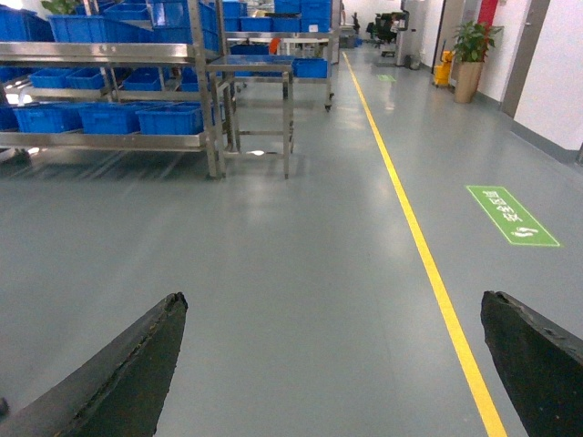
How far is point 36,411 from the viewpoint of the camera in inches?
2.43

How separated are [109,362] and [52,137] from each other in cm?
291.4

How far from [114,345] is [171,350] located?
1.7 cm

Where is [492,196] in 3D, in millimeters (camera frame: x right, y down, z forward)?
(1327, -210, 2494)

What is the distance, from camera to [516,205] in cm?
239.0

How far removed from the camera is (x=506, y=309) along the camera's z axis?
9.1 centimetres

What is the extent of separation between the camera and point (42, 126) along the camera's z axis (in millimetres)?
2480

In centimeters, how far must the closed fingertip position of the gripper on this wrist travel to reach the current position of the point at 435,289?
167.8

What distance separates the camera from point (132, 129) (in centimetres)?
250.1

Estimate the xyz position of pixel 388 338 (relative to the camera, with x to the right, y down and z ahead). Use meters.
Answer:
(0.346, 0.427, 1.401)

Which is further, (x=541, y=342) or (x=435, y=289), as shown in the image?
(x=435, y=289)

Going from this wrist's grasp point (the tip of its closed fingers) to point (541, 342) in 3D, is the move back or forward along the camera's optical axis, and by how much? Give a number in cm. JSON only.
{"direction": "back", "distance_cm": 2.2}

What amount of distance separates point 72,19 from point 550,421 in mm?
2750

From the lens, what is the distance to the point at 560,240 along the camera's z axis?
2.013 meters

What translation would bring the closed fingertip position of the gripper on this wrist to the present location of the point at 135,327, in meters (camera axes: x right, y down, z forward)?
(-0.046, 0.000, -0.019)

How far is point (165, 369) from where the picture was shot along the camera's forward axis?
8.8 cm

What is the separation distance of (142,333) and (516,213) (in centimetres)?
261.6

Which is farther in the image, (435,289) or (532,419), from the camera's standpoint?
(435,289)

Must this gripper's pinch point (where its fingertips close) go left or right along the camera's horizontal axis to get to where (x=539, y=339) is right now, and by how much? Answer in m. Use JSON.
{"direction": "right", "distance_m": 0.044}

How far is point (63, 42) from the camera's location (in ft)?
7.166

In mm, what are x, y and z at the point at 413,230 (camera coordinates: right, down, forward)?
(655, 23, 2086)

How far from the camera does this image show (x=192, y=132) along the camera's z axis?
243.0 cm

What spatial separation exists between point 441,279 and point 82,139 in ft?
7.782

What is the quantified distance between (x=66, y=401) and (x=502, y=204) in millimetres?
2721
